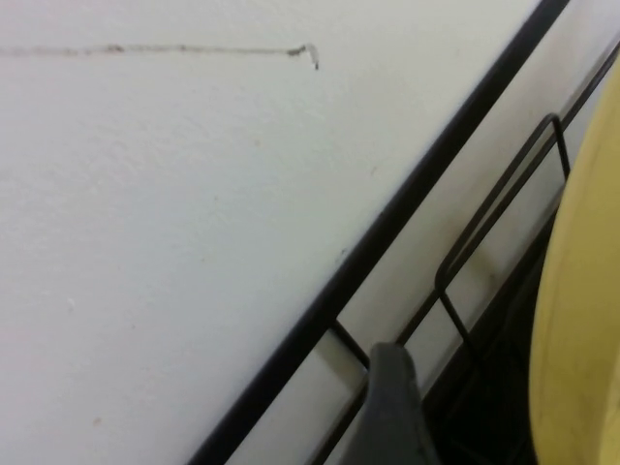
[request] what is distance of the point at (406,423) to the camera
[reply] 8.2 cm
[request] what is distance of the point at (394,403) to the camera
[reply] 8.8 cm
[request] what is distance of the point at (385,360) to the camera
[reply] 10.4 cm
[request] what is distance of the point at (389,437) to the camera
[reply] 7.8 cm
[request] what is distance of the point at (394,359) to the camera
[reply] 10.4 cm
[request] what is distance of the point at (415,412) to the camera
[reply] 8.6 cm
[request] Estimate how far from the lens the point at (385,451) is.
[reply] 7.5 cm
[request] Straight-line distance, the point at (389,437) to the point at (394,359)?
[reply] 2.7 cm
